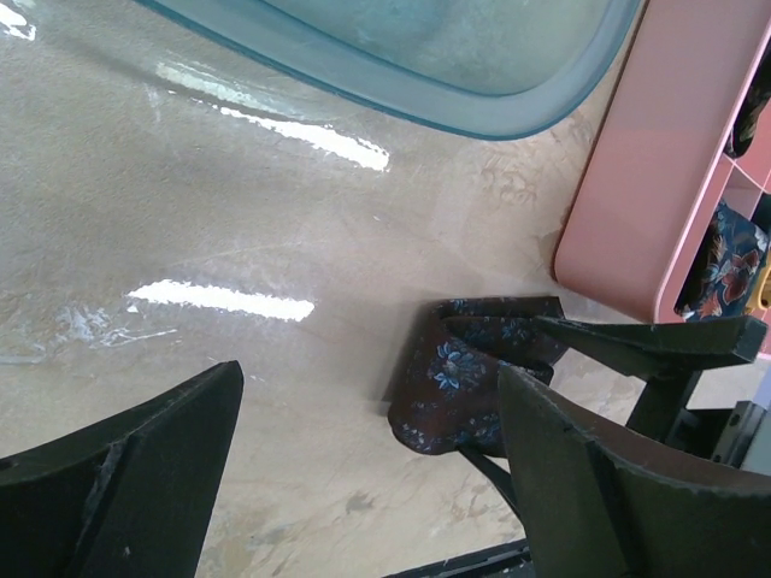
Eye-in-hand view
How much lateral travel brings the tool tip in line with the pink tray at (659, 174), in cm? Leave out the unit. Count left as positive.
-16.5
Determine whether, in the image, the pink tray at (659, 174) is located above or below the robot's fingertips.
above
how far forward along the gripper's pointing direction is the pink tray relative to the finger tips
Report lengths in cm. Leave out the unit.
15.1
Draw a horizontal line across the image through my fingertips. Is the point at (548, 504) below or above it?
below
